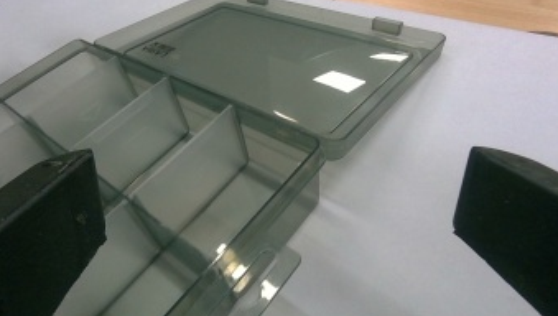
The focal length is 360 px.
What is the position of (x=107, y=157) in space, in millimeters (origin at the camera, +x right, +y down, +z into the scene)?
(-88, 0, 177)

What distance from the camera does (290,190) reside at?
0.135m

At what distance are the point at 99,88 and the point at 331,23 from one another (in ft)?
0.576

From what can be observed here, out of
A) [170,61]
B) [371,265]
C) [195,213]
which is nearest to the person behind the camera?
[371,265]

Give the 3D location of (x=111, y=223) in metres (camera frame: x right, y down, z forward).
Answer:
(-0.065, 0.025, 0.133)

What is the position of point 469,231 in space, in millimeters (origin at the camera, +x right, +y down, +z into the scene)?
(42, 16, 81)

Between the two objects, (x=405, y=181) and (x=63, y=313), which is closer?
(x=63, y=313)

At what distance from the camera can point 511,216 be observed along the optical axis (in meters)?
0.073

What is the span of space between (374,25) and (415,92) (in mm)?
74

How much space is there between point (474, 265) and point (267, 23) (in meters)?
0.229

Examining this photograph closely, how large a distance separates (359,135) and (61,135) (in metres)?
0.167

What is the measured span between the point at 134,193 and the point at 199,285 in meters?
0.050

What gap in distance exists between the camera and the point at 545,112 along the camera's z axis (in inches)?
7.79

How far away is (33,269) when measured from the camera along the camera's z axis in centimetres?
5.7

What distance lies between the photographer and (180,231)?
0.563 ft

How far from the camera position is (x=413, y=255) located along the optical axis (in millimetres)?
153

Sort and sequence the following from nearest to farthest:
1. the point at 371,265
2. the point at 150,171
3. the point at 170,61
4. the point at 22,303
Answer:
the point at 22,303
the point at 371,265
the point at 150,171
the point at 170,61

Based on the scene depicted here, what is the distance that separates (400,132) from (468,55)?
0.272 ft

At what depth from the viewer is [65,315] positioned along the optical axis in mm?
132

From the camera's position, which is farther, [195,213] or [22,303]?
[195,213]

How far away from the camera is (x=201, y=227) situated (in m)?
0.172

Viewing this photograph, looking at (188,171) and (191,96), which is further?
(191,96)

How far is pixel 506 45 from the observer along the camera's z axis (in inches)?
9.42
